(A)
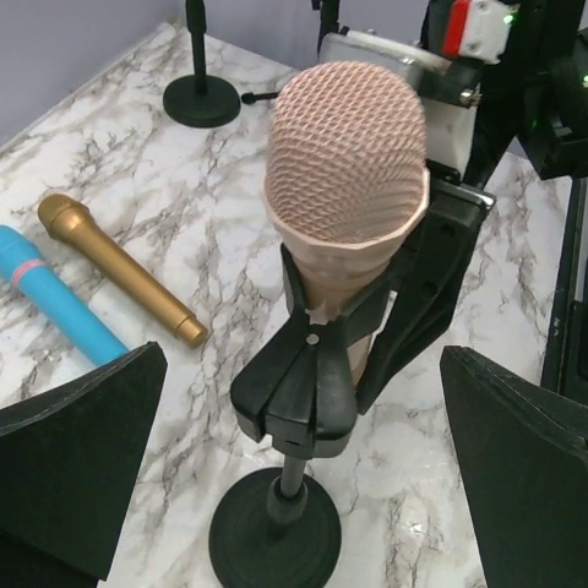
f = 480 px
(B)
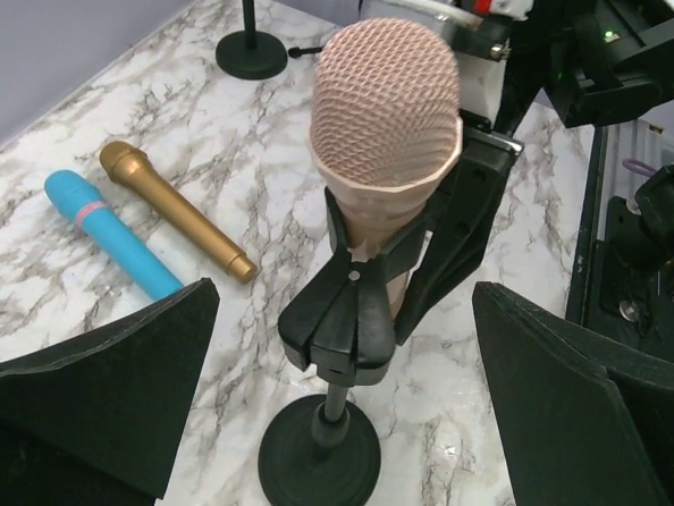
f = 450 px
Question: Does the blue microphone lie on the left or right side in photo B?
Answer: left

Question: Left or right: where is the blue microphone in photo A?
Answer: left

